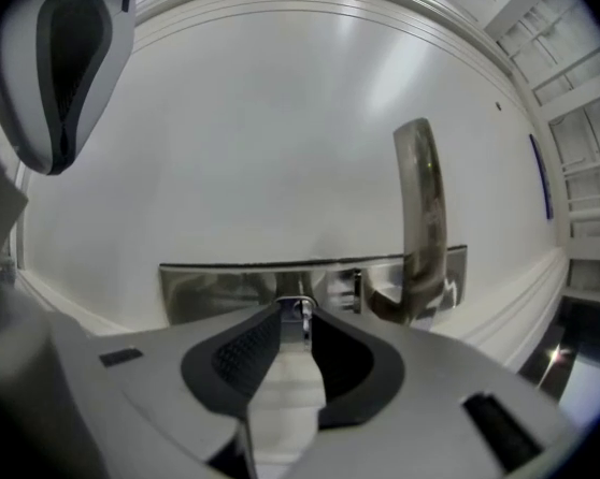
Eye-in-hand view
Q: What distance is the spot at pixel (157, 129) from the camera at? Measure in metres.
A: 0.12 m
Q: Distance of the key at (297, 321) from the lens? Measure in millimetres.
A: 131 mm
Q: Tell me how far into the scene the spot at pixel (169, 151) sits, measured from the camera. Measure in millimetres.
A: 120 mm
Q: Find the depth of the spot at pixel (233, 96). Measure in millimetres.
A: 122 mm
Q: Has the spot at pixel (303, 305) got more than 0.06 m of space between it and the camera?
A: Yes
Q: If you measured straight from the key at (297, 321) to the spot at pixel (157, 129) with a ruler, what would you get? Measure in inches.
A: 10 in
